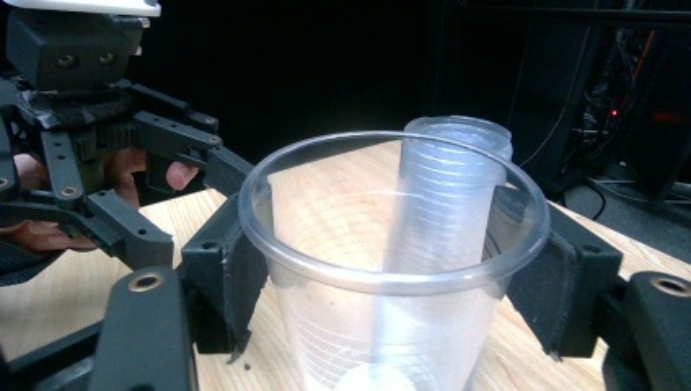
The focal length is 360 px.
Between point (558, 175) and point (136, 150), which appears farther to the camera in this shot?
point (558, 175)

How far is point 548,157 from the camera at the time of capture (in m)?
1.41

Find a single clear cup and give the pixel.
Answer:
(383, 325)

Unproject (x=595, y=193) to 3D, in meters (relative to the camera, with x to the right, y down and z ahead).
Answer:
(1.144, -0.009, 1.605)

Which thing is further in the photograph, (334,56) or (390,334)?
(334,56)

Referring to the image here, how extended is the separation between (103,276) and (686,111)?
1754 millimetres

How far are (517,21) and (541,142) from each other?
0.53 m

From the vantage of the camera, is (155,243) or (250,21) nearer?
(155,243)

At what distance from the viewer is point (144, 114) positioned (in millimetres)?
203

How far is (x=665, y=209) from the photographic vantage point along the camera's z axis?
4.666 feet

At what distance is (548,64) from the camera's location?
1.30 meters

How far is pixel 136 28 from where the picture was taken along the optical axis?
19.5 cm

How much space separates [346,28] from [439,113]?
1.759 ft

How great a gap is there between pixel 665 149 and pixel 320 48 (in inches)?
53.89

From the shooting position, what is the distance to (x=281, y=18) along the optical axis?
2.956 ft

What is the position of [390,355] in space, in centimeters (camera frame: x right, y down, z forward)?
(0.8, 3.0, 6.5)

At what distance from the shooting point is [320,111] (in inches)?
42.79

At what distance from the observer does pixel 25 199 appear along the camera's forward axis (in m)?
0.14
